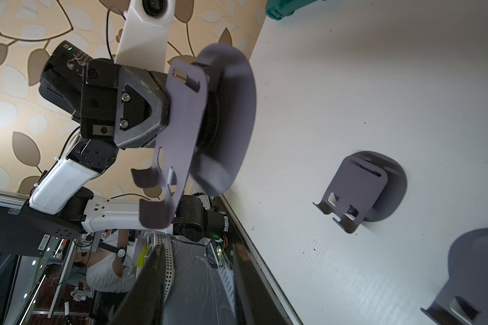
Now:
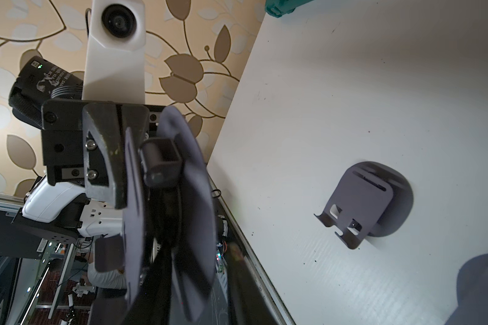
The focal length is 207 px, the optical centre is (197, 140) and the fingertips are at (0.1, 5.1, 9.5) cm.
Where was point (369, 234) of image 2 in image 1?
[365, 219]
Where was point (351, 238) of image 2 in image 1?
[348, 223]
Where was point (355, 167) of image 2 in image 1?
[352, 156]
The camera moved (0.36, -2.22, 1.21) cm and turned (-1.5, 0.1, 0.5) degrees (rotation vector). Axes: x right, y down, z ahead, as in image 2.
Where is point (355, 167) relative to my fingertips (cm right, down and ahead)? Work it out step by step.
Same point in image 1: (352, 156)
Lens distortion: small
Corrected for the turn = (352, 156) rotated by (1.5, -0.1, -0.5) degrees = (351, 149)
Shift in y = 149 − 167 = -18 px
Pixels from centre = 149 − 140 = 9 px
Depth = (focal length × move down − pixels from centre × move ahead) ÷ shift = (207 × (-2.22) − 9 × 1.21) ÷ (-18) = (-459.54 − 10.89) ÷ (-18) = -470.43 ÷ (-18) = 26.1 cm
Right of the camera ≈ 19.8 cm
Down from the camera ≈ 3.2 cm
From the fingertips = (right, down, depth) − fingertips = (19.8, 3.2, 26.1) − (0.1, 5.1, 9.5) = (19.7, -1.9, 16.6) cm
Between the fingers? no
